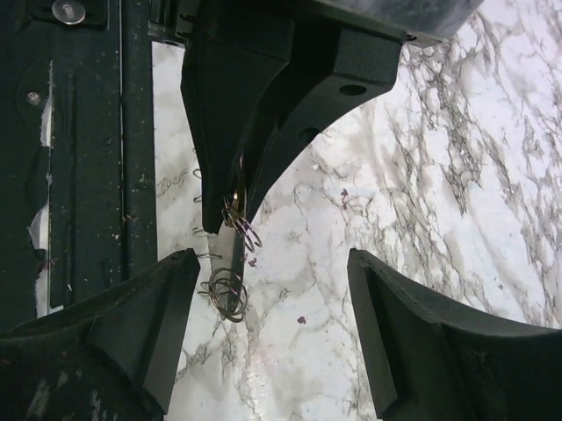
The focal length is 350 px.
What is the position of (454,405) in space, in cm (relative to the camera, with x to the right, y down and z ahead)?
(3.1, 3.5, 6.2)

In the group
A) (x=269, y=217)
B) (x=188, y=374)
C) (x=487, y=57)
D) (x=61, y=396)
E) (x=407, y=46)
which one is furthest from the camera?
(x=487, y=57)

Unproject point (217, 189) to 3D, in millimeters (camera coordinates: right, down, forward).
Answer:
(-29, -10, 149)

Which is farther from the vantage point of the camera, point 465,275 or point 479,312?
point 465,275

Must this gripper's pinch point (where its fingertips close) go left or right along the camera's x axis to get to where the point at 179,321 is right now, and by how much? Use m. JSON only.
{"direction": "left", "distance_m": 0.033}

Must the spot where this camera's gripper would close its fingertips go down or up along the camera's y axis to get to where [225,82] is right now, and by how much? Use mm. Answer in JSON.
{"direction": "up", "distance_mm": 56}

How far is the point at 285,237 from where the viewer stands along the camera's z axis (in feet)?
1.222

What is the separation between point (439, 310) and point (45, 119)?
0.380 meters

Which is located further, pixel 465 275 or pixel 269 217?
pixel 465 275

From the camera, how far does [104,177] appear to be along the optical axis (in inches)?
13.19

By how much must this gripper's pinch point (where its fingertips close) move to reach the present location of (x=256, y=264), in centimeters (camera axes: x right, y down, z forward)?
(-2.2, 3.4, 20.8)

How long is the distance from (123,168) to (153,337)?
0.929ft

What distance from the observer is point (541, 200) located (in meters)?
0.495

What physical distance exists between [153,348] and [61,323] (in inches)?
1.30

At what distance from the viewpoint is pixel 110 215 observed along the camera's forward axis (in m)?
0.330

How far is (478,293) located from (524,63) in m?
0.389

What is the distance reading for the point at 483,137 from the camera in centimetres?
48.7

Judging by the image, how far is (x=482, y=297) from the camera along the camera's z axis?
1.409 ft

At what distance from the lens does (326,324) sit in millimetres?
365

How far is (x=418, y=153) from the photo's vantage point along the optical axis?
17.62 inches

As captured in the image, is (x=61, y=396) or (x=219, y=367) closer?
(x=61, y=396)

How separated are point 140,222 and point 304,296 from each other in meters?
0.183

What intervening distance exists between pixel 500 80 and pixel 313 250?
41.4 centimetres

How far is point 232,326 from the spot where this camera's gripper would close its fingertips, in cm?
21.4

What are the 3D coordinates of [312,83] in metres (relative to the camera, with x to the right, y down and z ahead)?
(0.008, -0.038, 0.100)

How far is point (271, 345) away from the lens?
0.344 metres

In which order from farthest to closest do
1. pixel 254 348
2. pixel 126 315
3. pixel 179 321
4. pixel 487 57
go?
pixel 487 57, pixel 254 348, pixel 179 321, pixel 126 315
